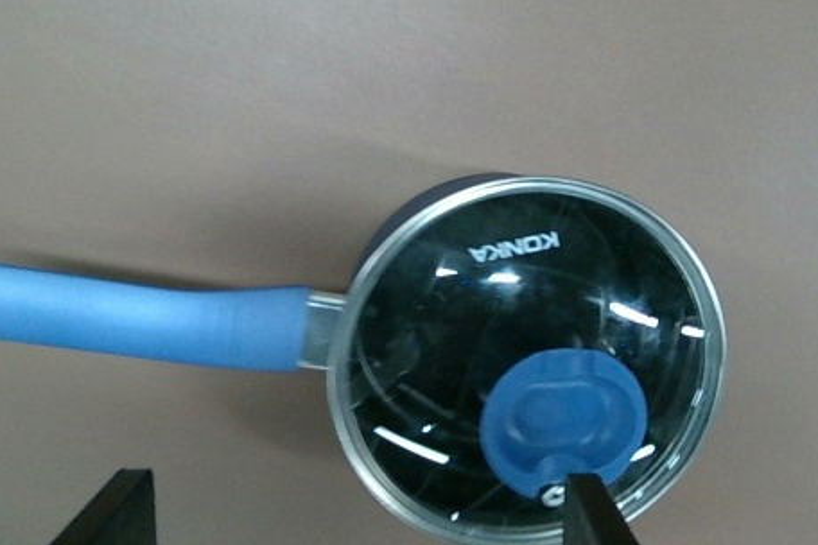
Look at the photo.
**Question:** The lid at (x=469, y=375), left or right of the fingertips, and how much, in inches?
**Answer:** 1.4 inches to the right, more or less.

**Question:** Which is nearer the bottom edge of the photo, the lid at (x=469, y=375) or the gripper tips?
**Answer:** The gripper tips are closer to the bottom edge than the lid at (x=469, y=375).

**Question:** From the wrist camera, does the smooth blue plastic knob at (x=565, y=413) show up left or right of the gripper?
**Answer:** Right, judging by the image.

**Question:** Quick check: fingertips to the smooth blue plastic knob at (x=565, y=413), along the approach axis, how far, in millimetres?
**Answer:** About 80 millimetres along the axis.

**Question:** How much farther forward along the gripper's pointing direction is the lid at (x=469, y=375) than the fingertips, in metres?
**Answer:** That'd be 0.118 metres.

